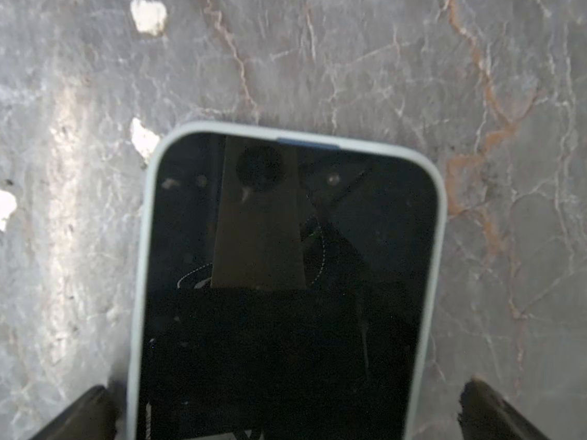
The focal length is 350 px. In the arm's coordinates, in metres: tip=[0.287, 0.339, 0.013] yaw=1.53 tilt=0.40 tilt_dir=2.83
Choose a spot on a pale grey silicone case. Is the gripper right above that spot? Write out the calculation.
Pale grey silicone case: at (419, 368)
Spot straight below the gripper: (280, 400)
Gap right in the picture ≈ 0.041 m
Gap up in the picture ≈ 0.006 m
Picture right, in the arm's axes = (cos(yaw), sin(yaw)) = (cos(1.53), sin(1.53)) = (0.041, 0.999)
Picture up, in the arm's axes = (-sin(yaw), cos(yaw)) = (-0.999, 0.041)
Move = gap right * picture right + gap up * picture up = 0.041 * (0.041, 0.999) + 0.006 * (-0.999, 0.041) = (-0.004, 0.041) m
Target = tip + move = (0.287, 0.339) + (-0.004, 0.041) = (0.283, 0.380) m
Length of the move = sqrt((-0.004)^2 + 0.041^2) = 0.041 m
Lined up (within 0.02 m)? 0.041 >= 0.02, so no
